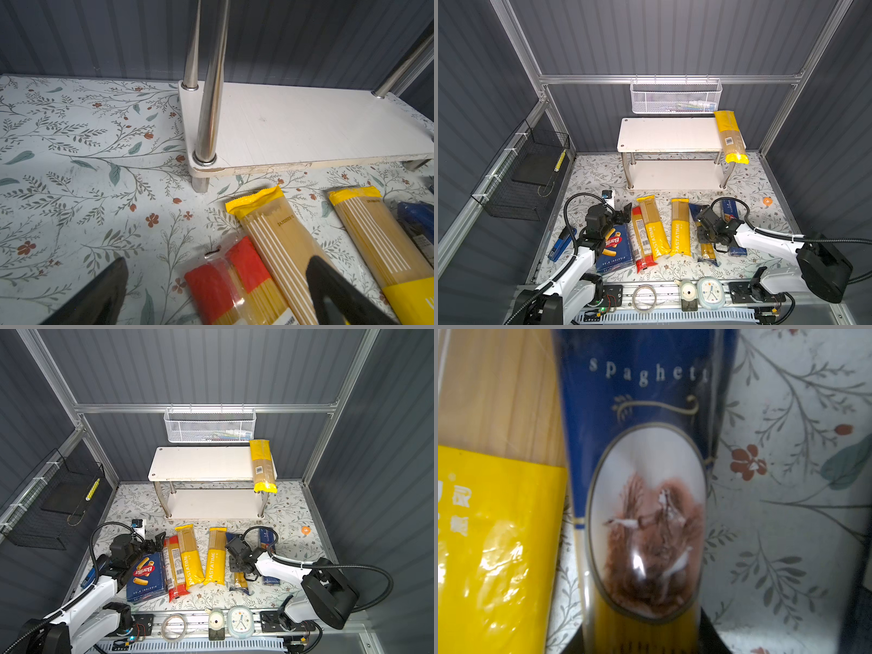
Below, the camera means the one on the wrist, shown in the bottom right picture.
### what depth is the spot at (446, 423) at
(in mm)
That's 80 mm.

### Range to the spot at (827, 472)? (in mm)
It's about 101 mm away.

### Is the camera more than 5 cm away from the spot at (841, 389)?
yep

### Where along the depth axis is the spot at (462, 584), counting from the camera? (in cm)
The depth is 8.6 cm.

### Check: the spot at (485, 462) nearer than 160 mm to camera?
yep

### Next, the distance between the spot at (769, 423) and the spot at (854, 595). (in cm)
My estimate is 9.8 cm.

